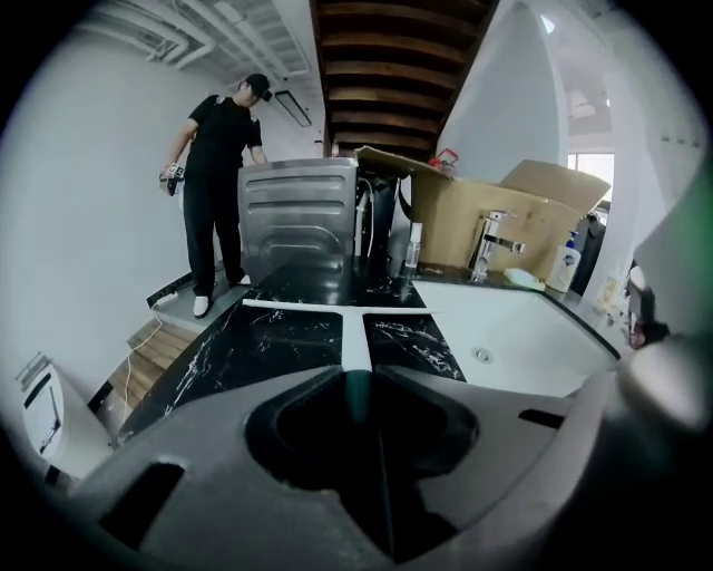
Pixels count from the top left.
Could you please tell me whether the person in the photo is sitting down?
No, the person is standing.
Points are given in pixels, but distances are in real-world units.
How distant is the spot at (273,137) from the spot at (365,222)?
328.0 centimetres
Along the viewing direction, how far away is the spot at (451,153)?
56.7 centimetres
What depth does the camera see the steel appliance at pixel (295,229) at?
63.7 centimetres
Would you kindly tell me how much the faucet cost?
I'm sorry, but I can't tell the faucet's price from a photo.
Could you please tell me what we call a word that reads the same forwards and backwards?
A palindrome.
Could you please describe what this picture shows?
A wide-angle view from a gripper shows a white T-shaped tool held over a black marbled counter with a white sink, with a cardboard box, a grey metal appliance, a person in dark clothes and a wooden staircase beyond.
